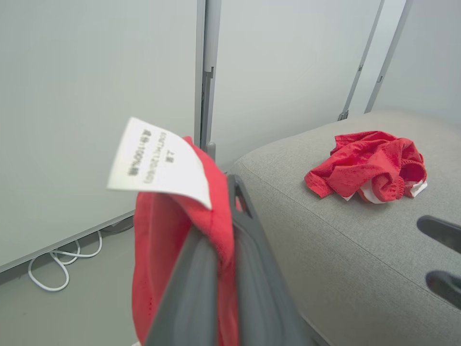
Prompt: Would you say the red garment @ <373, 166> is closer to the viewer than the white tag, or farther from the viewer?
Response: farther

Prompt: The white tag is fixed in place; which horizontal direction should the red garment @ <373, 166> be shifted to reach it?
Response: left

Prompt: I'm curious, is the red garment @ <373, 166> narrower than 0.1m?
Response: no

